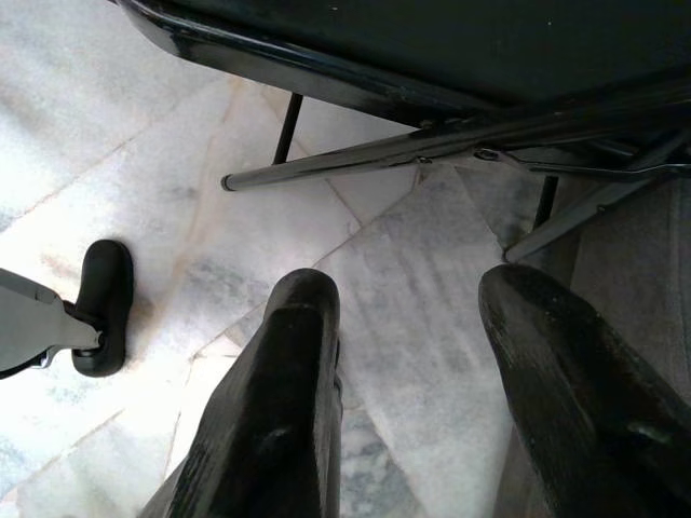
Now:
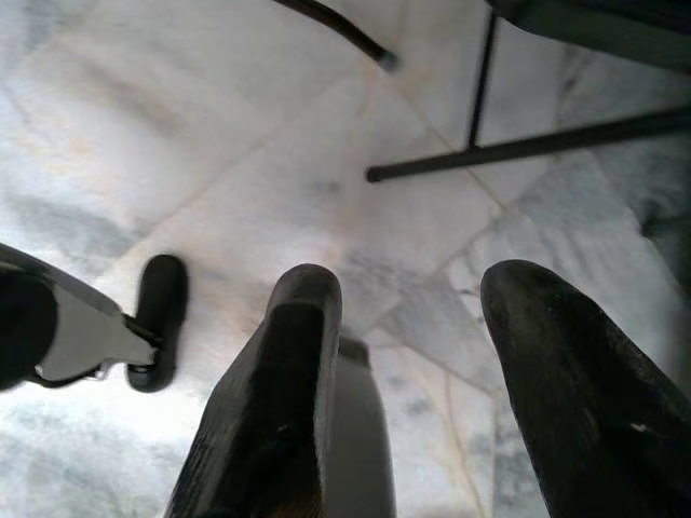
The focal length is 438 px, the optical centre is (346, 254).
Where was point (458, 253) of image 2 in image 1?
[312, 266]
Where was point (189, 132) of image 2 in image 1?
[53, 129]
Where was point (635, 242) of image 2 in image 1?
hidden
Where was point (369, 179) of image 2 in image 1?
[226, 187]
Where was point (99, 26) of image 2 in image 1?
out of view
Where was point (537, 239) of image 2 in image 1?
[395, 258]
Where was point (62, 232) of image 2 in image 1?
out of view
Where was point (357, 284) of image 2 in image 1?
[208, 292]
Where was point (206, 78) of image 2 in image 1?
[72, 77]
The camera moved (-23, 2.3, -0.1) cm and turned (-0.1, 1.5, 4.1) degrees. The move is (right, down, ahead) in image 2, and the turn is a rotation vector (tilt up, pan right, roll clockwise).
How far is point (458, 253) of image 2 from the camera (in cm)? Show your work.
Same point in image 1: (312, 266)
Lens distortion: small
With the camera's turn undone = (312, 266) rotated by (0.1, -1.5, -4.1) degrees = (301, 268)
Disparity in x = 301 - 458 = -157 px
Pixels from centre = 301 - 346 = -45 px
Depth = (focal length * move right - pixels from centre * move ahead) / disparity = (438 * (-23) - (-45) * (-0.1)) / (-157) = (-10074 - 4.5) / (-157) = -10078.5 / (-157) = 64.2 cm
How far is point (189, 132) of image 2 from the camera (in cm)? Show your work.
Same point in image 1: (53, 129)
Lens distortion: small
With the camera's turn undone = (53, 129) rotated by (0.1, -1.5, -4.1) degrees = (28, 148)
Disparity in x = 28 - 189 = -161 px
Pixels from centre = 28 - 346 = -318 px
Depth = (focal length * move right - pixels from centre * move ahead) / disparity = (438 * (-23) - (-318) * (-0.1)) / (-161) = (-10074 - 31.8) / (-161) = -10105.8 / (-161) = 62.8 cm
